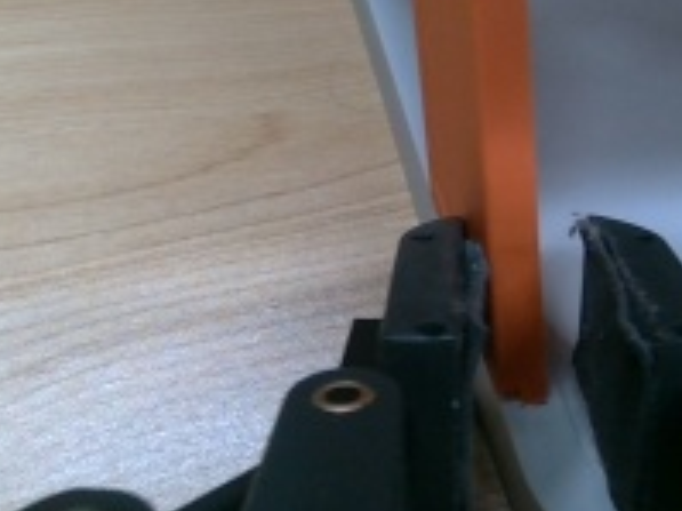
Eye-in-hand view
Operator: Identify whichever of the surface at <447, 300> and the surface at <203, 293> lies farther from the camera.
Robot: the surface at <203, 293>
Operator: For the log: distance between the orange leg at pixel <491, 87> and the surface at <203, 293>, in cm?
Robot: 6.7 cm
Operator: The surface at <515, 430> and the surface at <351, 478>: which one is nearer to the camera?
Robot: the surface at <351, 478>
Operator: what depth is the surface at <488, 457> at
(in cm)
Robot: 9.4 cm
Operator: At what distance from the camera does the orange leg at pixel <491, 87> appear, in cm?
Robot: 7.4 cm
